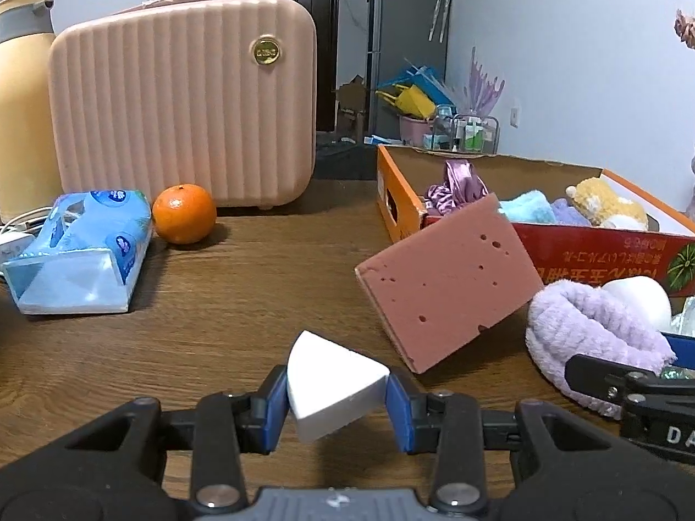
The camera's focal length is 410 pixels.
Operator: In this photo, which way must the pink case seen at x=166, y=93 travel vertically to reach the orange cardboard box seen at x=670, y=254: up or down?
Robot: down
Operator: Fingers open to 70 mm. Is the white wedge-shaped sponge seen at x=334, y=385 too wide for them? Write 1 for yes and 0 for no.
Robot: 0
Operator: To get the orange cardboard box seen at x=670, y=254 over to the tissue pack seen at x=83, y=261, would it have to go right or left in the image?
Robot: left
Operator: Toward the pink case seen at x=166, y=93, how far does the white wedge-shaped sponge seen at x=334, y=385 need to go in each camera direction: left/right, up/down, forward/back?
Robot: left by 176 mm, up by 225 mm and forward by 226 mm
